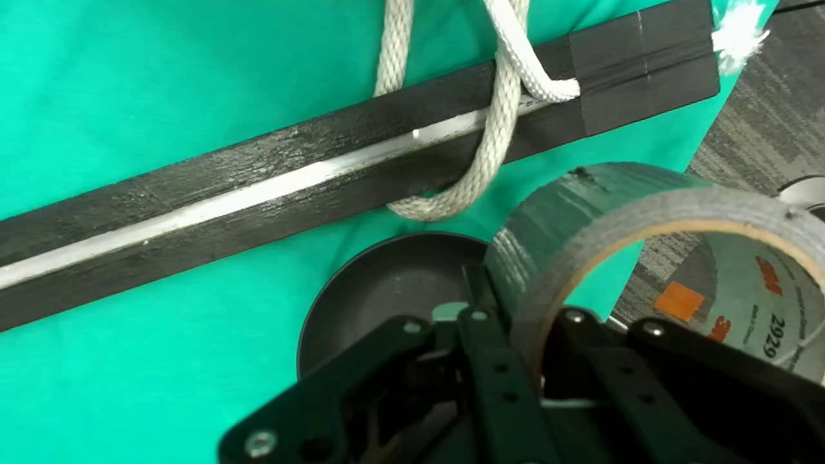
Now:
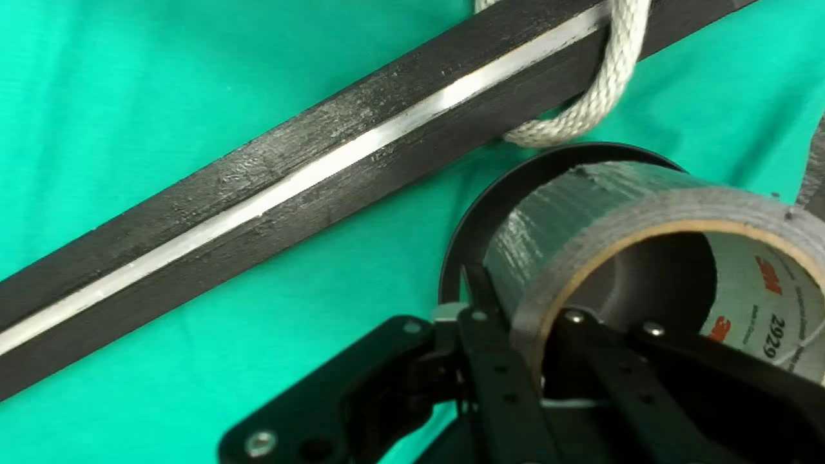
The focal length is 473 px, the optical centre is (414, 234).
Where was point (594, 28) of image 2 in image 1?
[473, 128]
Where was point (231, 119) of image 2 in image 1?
[130, 146]
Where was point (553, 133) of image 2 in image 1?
[426, 211]
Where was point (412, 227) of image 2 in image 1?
[294, 269]
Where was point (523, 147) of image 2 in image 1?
[401, 217]
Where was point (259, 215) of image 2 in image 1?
[145, 241]
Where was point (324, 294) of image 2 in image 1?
[202, 318]
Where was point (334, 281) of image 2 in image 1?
[213, 308]
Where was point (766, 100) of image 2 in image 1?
hidden
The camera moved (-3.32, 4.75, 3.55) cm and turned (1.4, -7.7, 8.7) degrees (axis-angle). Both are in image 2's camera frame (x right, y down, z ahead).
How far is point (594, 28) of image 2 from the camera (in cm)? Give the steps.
Match in image 1: (473, 128)
Lens distortion: small
Without the rotation = (473, 128) rotated by (-1.4, 7.7, -8.7) degrees = (522, 125)
Parallax in y = 125 − 28 = 97 px
Pixels from centre = 125 − 234 = -109 px
Depth = (focal length × move down − pixels from centre × move ahead) ÷ parallax = (473 × 4.75 − (-109) × 3.55) ÷ 97 = (2246.75 − (-386.95)) ÷ 97 = 2633.7 ÷ 97 = 27.2 cm
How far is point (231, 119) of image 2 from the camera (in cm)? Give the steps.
Match in image 1: (130, 146)
Lens distortion: small
Without the rotation = (130, 146) rotated by (-1.4, 7.7, -8.7) degrees = (203, 200)
Parallax in y = 200 − 119 = 81 px
Pixels from centre = 200 − 234 = -34 px
Depth = (focal length × move down − pixels from centre × move ahead) ÷ parallax = (473 × 4.75 − (-34) × 3.55) ÷ 81 = (2246.75 − (-120.7)) ÷ 81 = 2367.45 ÷ 81 = 29.2 cm
